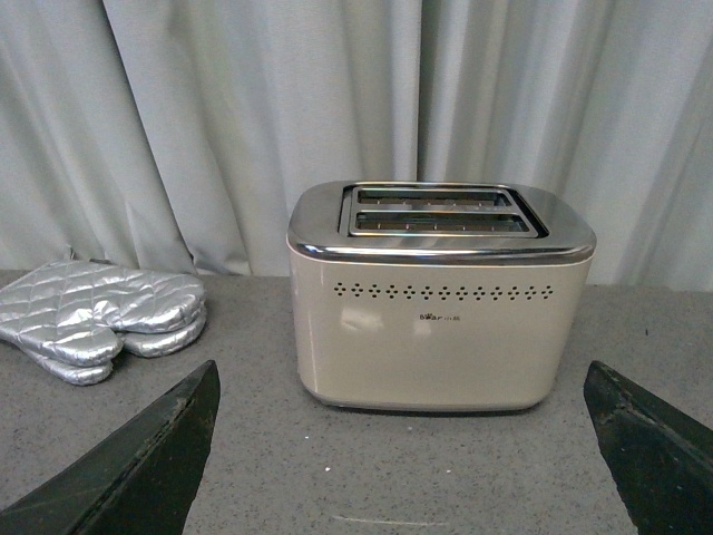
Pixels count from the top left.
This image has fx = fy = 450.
For this image, determine the depth of pixel <146, 46>. -> ~18.4 in
Which sits in front relative to the camera, pixel <101, 275> or pixel <523, 362>? -> Pixel <523, 362>
which is nearer, pixel <597, 171> or pixel <518, 313> -> Pixel <518, 313>
Depth-wise, which is further back, pixel <100, 514> or pixel <426, 379>? -> Pixel <426, 379>
how far is pixel <597, 171> from pixel <523, 362> in real life -> ~13.1 in
From pixel <146, 46>, how far is pixel <100, 514>? -> ~20.6 in
